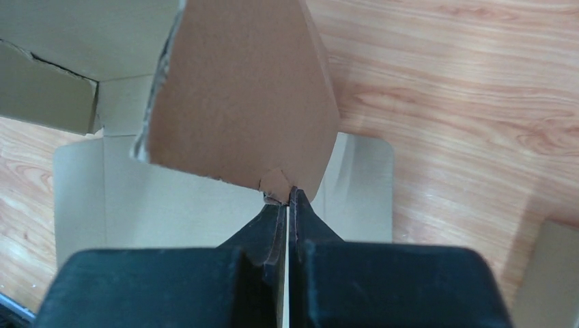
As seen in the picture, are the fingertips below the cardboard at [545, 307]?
No.
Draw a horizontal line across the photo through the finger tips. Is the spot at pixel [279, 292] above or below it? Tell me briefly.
The spot at pixel [279, 292] appears below the finger tips in the photo.
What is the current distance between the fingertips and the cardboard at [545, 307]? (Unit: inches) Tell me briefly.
8 in in a straight line.
